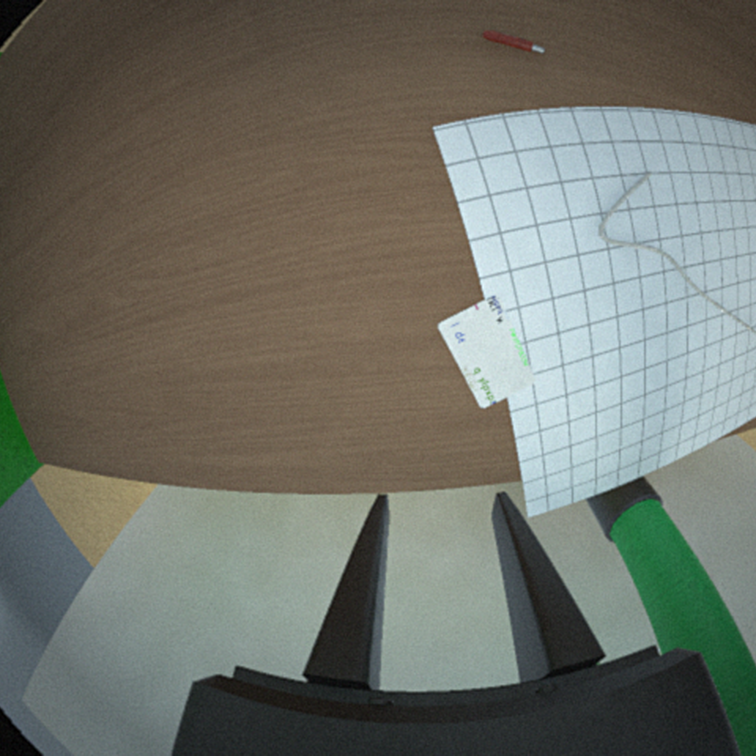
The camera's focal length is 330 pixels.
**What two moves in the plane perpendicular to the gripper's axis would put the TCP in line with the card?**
1.9 in to the right, then 0.1 in up

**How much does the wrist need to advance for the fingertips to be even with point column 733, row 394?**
6.4 in

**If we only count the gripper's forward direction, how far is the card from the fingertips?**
6.4 in

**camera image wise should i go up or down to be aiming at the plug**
up

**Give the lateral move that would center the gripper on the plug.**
2.5 in to the right

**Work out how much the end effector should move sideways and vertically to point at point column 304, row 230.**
3.8 in to the left, then 4.0 in up

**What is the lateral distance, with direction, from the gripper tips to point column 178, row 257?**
8.7 in to the left

